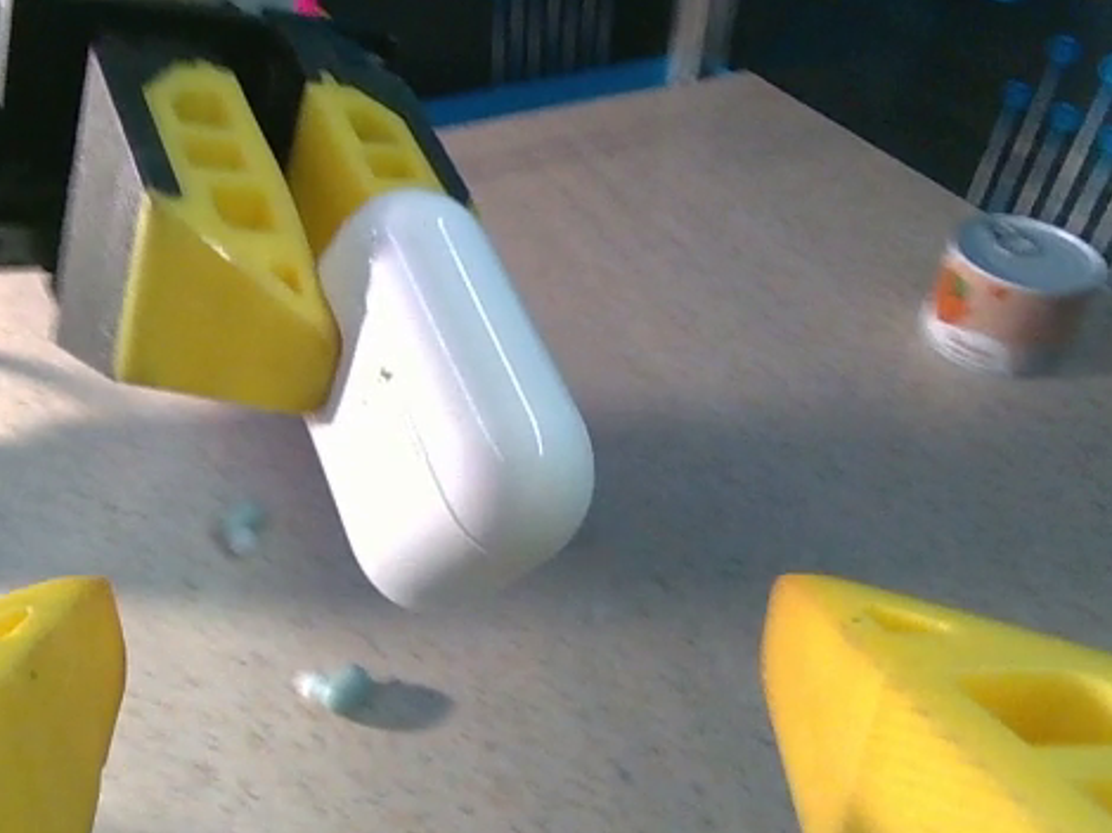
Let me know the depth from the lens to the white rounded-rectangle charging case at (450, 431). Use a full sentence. The white rounded-rectangle charging case at (450, 431) lies at roughly 12.0 cm from the camera.
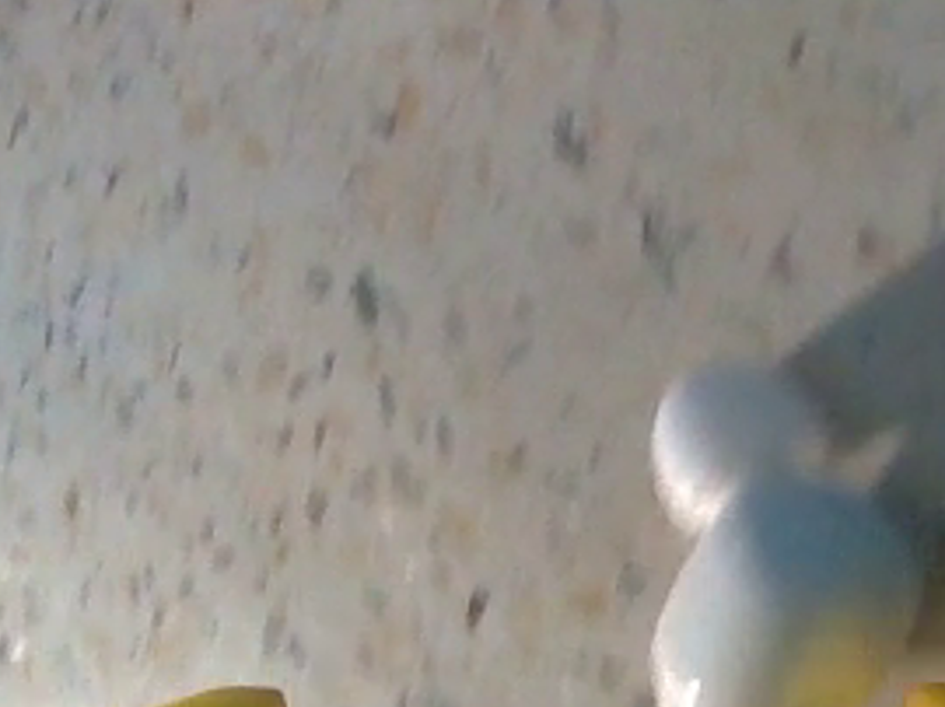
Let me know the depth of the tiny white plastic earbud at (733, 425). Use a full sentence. The tiny white plastic earbud at (733, 425) lies at roughly 10.3 cm from the camera.
